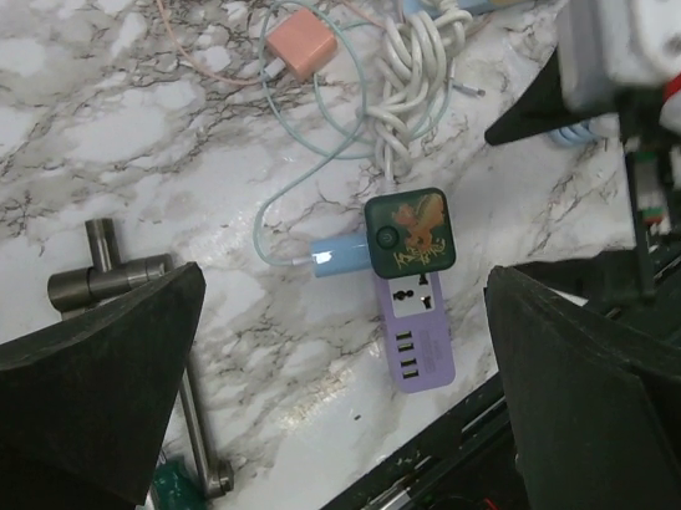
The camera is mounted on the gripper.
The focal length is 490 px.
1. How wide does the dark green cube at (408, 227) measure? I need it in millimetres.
57 mm
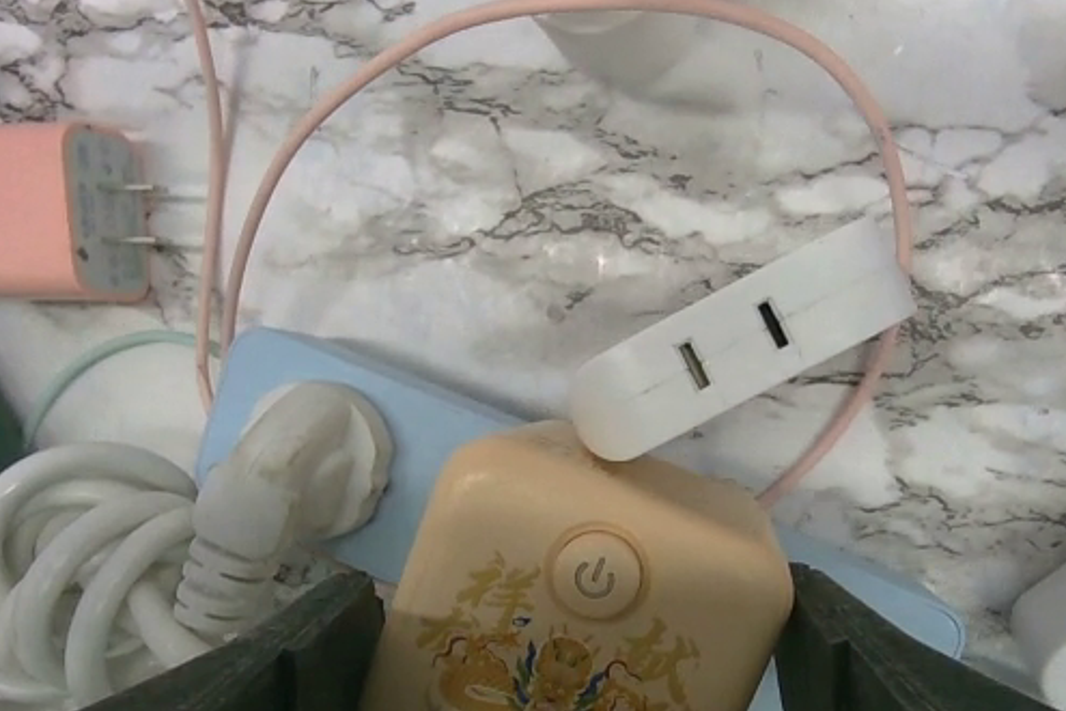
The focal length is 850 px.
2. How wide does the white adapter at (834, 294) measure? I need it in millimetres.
15 mm
